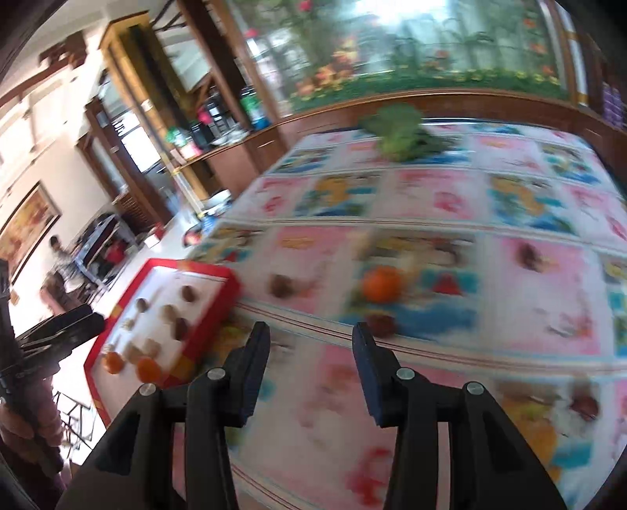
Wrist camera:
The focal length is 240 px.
The estimated width of the orange located at x=382, y=284 is 3.5cm.
